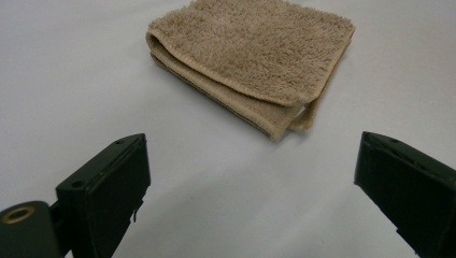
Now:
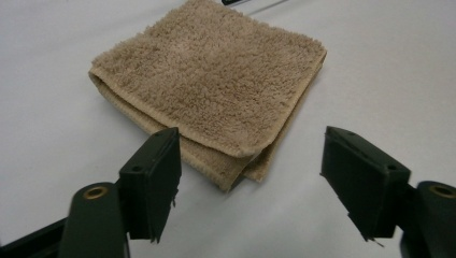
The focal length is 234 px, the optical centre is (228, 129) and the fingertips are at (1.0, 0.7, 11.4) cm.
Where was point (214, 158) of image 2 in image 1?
[266, 109]
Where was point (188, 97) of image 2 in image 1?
[237, 59]
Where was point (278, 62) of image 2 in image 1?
[312, 36]
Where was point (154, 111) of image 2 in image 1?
[207, 70]
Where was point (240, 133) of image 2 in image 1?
[287, 90]
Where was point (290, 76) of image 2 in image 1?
[325, 47]
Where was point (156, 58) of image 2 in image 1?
[203, 27]
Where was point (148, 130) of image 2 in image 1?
[202, 86]
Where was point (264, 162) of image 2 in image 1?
[308, 117]
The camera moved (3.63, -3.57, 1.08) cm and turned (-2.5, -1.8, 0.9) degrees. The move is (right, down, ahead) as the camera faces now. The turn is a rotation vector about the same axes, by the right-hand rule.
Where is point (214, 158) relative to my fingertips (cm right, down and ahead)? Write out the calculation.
Match in image 1: (266, 109)
Lens distortion: small
Corrected for the turn = (266, 109) rotated by (2.5, 1.8, -0.9) degrees = (273, 98)
Disparity in y = 98 − 158 = -60 px
Pixels from centre = 98 − 129 = -31 px
Depth = (focal length × move down − pixels from centre × move ahead) / disparity = (234 × (-3.57) − (-31) × 1.08) / (-60) = (-835.38 − (-33.48)) / (-60) = -801.9 / (-60) = 13.4 cm
Right of the camera = (x − centre x) × depth / focal length = (214 − 228) × 13.4 / 234 = -0.8 cm
Down from the camera = (y − centre y) × depth / focal length = (158 − 129) × 13.4 / 234 = 1.7 cm
Offset = (right, down, depth) − fingertips = (-0.8, 1.7, 13.4) − (1.0, 0.7, 11.4) = (-1.8, 1.0, 2.0) cm
Would the fingertips close on that exact spot? no
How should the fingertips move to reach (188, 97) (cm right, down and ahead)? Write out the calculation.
Match in image 1: (237, 59)
Lens distortion: small
Corrected for the turn = (237, 59) rotated by (2.5, 1.8, -0.9) degrees = (243, 47)
Disparity in x = 243 − 188 = 55 px
Pixels from centre = 243 − 228 = 15 px
Depth = (focal length × move right − pixels from centre × move ahead) / disparity = (234 × 3.63 − 15 × 1.08) / 55 = (849.42 − 16.2) / 55 = 833.22 / 55 = 15.1 cm
Right of the camera = (x − centre x) × depth / focal length = (188 − 228) × 15.1 / 234 = -2.6 cm
Down from the camera = (y − centre y) × depth / focal length = (97 − 129) × 15.1 / 234 = -2.1 cm
Offset = (right, down, depth) − fingertips = (-2.6, -2.1, 15.1) − (1.0, 0.7, 11.4) = (-3.6, -2.8, 3.7) cm
Would the fingertips close on that exact spot? no
